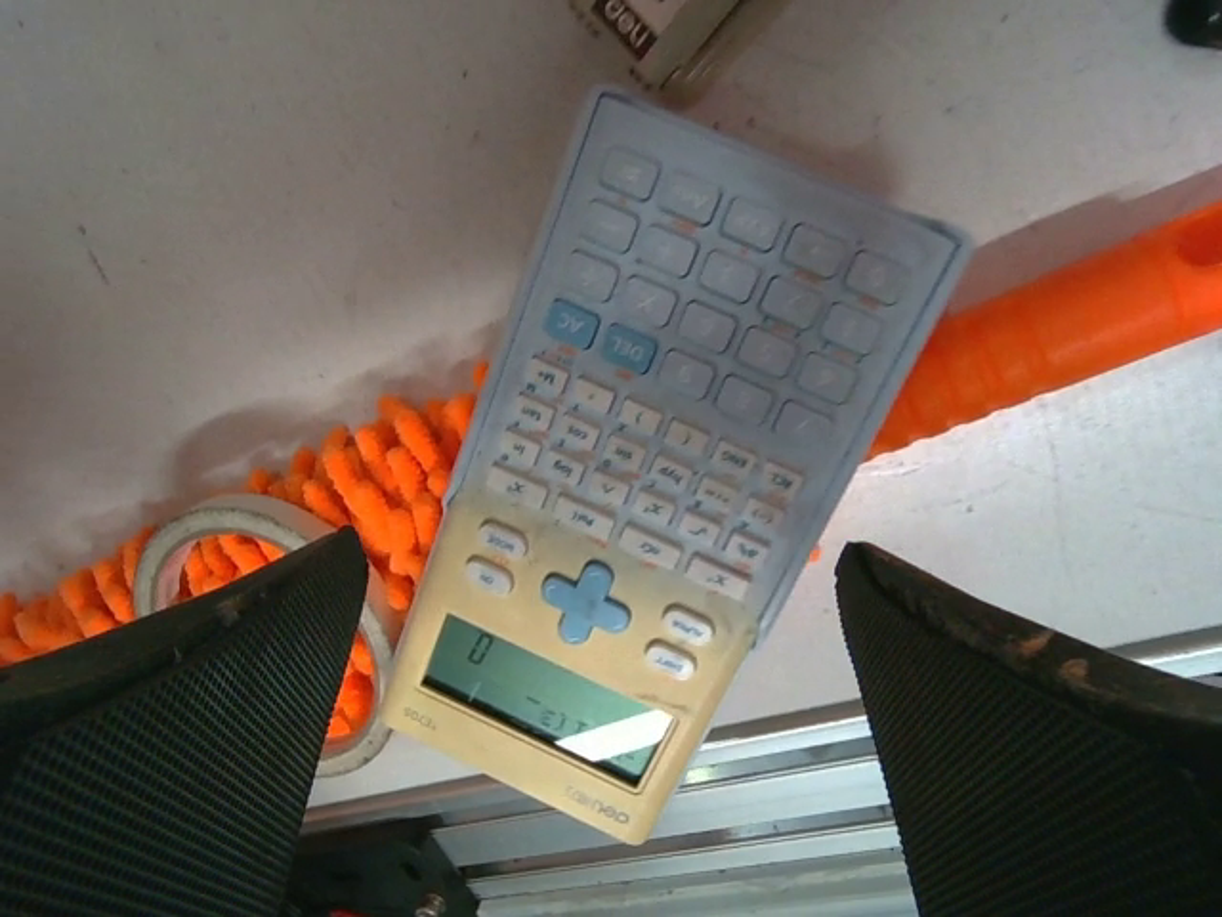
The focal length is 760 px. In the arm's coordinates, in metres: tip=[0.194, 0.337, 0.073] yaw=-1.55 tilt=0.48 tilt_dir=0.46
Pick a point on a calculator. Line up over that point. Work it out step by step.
Calculator: pixel (722, 319)
Spot straight below the gripper: (620, 511)
Offset right in the image ≈ 0.019 m
Offset up in the image ≈ 0.042 m
Image right, in the arm's axes = (cos(yaw), sin(yaw)) = (cos(-1.55), sin(-1.55)) = (0.021, -1.000)
Image up, in the arm's axes = (-sin(yaw), cos(yaw)) = (1.000, 0.021)
Move = offset right × image right + offset up × image up = 0.019 × (0.021, -1.000) + 0.042 × (1.000, 0.021) = (0.042, -0.018) m
Target = tip + move = (0.194, 0.337) + (0.042, -0.018) = (0.236, 0.319) m
Length of the move = √(0.042² + (-0.018)²) = 0.046 m
Lined up before the move (within 0.02 m)? 0.046 ≥ 0.02, so no
